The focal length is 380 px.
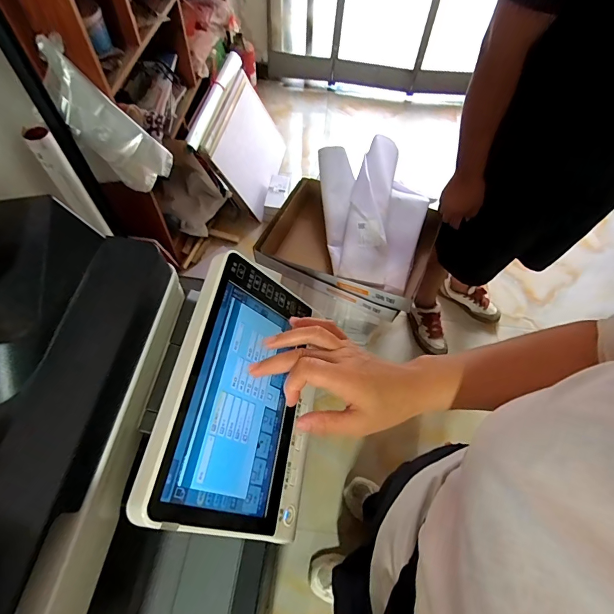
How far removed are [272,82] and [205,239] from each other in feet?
4.849

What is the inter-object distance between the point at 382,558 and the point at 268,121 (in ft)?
7.096

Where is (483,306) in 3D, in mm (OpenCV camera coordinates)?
(735, -3, 1570)

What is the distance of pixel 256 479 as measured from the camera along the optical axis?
36.1 centimetres

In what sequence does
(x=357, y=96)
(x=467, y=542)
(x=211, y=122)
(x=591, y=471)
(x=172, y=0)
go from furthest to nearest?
(x=357, y=96) → (x=211, y=122) → (x=172, y=0) → (x=467, y=542) → (x=591, y=471)

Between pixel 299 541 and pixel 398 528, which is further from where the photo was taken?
pixel 299 541

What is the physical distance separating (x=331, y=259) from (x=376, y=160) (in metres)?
0.362

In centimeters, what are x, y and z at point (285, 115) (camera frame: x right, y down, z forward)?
(-14.5, -127.0, 247.3)

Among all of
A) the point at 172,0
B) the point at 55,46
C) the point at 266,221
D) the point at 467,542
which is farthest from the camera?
the point at 266,221

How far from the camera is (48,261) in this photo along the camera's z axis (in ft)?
1.128

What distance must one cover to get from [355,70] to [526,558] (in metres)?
2.798

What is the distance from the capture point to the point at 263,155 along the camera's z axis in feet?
6.345

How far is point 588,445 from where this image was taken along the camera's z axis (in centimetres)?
20.3

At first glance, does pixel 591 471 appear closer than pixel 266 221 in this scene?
Yes

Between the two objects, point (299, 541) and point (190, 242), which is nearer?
point (299, 541)

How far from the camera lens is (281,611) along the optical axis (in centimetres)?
109.7

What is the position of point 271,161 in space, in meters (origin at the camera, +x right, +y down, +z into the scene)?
(-0.188, -0.771, 1.984)

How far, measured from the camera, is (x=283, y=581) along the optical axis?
1107 mm

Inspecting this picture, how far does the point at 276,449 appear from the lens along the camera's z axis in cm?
38.6

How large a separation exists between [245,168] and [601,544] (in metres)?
1.835

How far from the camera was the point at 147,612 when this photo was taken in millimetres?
491

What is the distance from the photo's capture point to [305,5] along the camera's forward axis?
2315mm

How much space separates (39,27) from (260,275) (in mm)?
980
